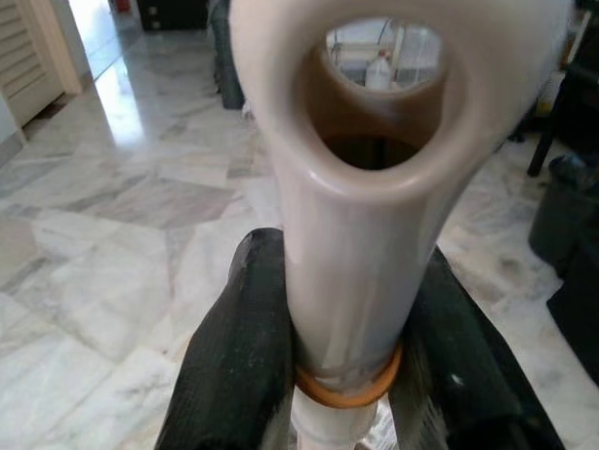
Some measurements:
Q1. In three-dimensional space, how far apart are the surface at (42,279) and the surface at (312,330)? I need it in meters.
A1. 1.303 metres.

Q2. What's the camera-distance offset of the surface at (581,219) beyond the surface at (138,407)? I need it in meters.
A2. 0.173 metres.

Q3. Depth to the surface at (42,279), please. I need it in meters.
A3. 1.134 metres.

